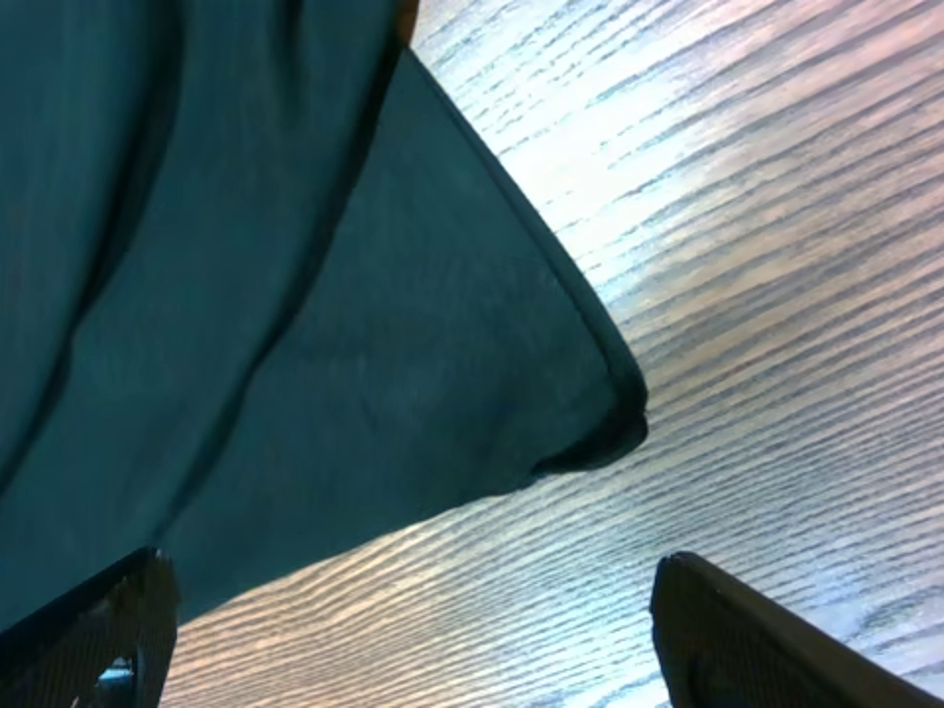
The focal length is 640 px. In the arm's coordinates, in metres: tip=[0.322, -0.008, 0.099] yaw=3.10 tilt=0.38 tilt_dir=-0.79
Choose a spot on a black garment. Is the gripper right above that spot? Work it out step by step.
Black garment: at (233, 341)
Where the gripper would land: (514, 407)
Gap right in the image: about -0.097 m
Gap up in the image: about 0.016 m
Image right, in the arm's axes = (cos(yaw), sin(yaw)) = (cos(3.10), sin(3.10)) = (-0.999, 0.042)
Image up, in the arm's axes = (-sin(yaw), cos(yaw)) = (-0.042, -0.999)
Move = gap right * image right + gap up * image up = -0.097 * (-0.999, 0.042) + 0.016 * (-0.042, -0.999) = (0.096, -0.020) m
Goal = tip + move = (0.322, -0.008) + (0.096, -0.020) = (0.418, -0.028) m
Distance to move = sqrt(0.096^2 + (-0.020)^2) = 0.098 m
Lined up (within 0.02 m)? 0.098 >= 0.02, so no
